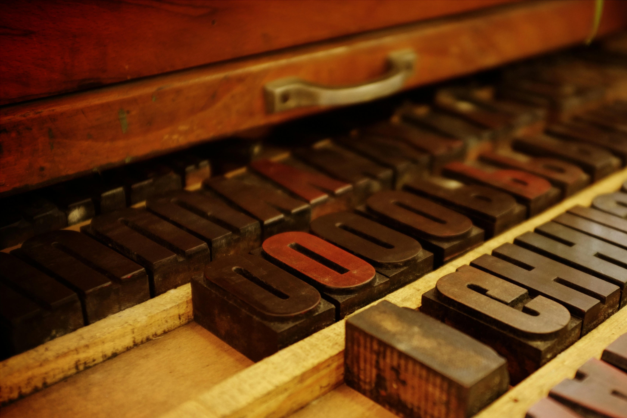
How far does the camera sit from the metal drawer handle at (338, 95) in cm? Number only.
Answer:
53.2
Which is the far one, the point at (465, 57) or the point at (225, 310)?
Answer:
point at (465, 57)
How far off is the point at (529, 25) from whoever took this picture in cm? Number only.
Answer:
66.9
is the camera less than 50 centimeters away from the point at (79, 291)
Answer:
Yes
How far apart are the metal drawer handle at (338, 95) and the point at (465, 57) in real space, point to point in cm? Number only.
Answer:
12.2
